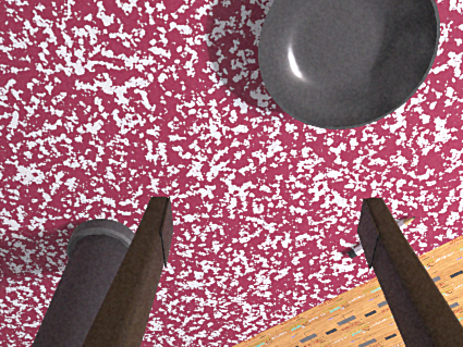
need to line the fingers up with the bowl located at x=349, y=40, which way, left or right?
right
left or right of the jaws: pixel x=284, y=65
right
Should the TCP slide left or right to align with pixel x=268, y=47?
right
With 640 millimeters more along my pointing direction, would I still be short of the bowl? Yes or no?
no
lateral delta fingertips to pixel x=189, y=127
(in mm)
left: 67 millimeters
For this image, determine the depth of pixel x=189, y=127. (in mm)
roughly 479 millimeters
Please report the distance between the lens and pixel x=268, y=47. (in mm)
roughly 410 millimeters
